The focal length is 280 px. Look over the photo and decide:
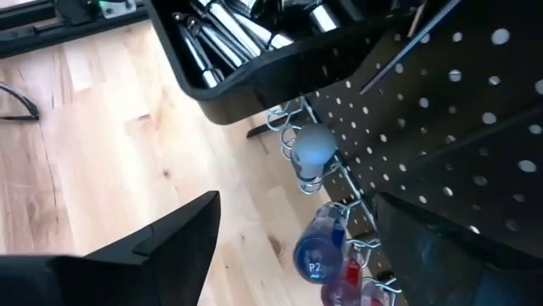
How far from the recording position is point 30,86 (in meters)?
0.395

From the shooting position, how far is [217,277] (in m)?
0.331

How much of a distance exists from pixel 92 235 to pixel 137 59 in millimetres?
262

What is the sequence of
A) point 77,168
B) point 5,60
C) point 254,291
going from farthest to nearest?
point 5,60
point 77,168
point 254,291

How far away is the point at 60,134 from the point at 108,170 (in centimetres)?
8.9

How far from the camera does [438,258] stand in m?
0.071

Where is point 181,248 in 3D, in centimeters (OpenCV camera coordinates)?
(-2.3, 2.4, 7.0)

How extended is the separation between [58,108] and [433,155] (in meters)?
0.468

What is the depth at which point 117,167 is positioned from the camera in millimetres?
366

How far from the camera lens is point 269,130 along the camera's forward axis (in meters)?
0.397

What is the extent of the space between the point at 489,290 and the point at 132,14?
0.526 metres

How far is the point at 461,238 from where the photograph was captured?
0.068 meters

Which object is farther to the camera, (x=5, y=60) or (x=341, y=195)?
(x=5, y=60)

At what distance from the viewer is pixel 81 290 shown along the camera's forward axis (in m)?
0.038

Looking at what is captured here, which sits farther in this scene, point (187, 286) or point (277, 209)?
point (277, 209)

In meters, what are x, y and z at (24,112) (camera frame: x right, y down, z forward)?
(-0.350, -0.059, 0.380)

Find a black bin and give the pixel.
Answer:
[256, 62]

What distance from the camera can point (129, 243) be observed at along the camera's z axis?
63 millimetres
